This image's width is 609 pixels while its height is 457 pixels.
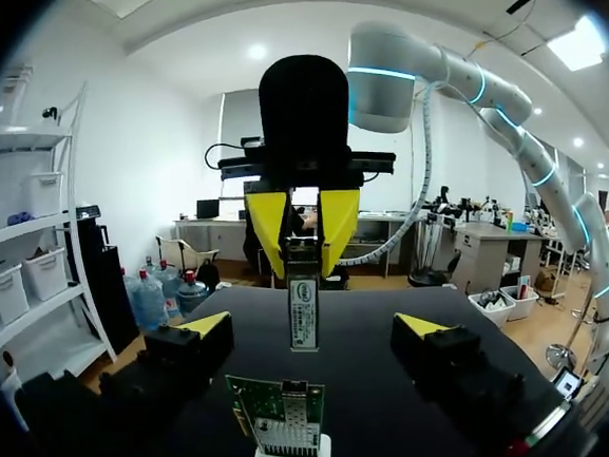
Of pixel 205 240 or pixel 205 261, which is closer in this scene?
pixel 205 261

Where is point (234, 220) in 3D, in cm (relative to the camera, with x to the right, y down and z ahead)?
(-79.0, -9.8, 243.5)

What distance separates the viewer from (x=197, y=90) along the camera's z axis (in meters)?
2.50

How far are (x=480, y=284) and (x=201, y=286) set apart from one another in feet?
7.35

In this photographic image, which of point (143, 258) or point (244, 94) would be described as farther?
point (244, 94)

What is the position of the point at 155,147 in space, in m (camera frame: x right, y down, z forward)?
(-1.690, -0.930, 1.985)

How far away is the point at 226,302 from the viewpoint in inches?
19.97

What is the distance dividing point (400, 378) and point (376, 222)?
8.569 feet

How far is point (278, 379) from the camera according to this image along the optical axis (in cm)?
27.2

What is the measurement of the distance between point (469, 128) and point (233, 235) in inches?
150.71

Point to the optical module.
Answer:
(302, 311)

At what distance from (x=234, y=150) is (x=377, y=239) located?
232.0cm

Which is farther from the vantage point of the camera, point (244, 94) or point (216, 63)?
point (244, 94)

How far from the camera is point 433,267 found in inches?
81.56

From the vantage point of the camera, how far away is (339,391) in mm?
246

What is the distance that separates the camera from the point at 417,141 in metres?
2.62

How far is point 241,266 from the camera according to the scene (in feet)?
9.94

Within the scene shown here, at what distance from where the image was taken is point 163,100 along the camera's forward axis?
191.7 cm
